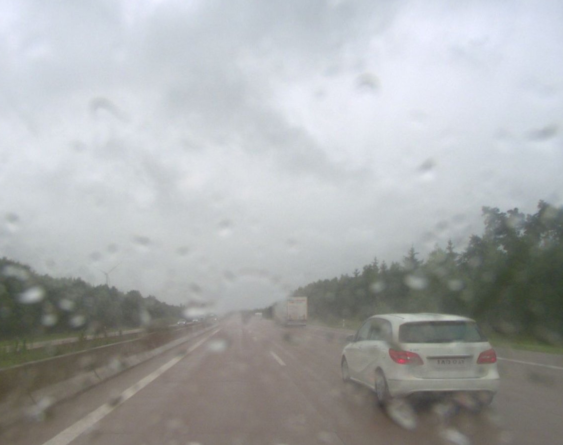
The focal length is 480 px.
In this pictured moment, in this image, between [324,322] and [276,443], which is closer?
[276,443]

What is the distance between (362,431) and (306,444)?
107cm

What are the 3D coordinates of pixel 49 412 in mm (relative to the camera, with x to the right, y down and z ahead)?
(-3699, 2939, 6928)

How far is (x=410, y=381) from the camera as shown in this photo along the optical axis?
6279 millimetres

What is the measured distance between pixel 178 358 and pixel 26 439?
11.3 meters

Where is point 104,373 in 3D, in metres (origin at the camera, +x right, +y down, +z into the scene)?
(-4.23, 3.51, 10.70)

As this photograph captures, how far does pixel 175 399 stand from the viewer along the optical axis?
8.19 meters

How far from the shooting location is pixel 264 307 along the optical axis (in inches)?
2341

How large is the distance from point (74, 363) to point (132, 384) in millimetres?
1449

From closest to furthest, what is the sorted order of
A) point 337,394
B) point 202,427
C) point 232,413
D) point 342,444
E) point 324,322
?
point 342,444, point 202,427, point 232,413, point 337,394, point 324,322

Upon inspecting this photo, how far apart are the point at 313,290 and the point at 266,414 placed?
175 feet

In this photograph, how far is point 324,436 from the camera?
5738 millimetres

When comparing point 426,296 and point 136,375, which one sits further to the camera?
point 136,375

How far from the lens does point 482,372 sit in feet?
20.6

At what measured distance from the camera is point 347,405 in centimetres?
762

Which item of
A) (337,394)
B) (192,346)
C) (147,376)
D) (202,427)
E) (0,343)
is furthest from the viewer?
(192,346)

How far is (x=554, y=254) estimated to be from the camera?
43.5m

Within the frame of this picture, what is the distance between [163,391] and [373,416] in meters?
4.32

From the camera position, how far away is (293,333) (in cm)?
5892

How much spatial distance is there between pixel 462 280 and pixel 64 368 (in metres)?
53.0

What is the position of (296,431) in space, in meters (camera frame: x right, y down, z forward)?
(0.18, 2.68, 6.01)

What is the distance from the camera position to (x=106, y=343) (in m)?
13.5

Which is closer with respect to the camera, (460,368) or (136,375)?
(460,368)
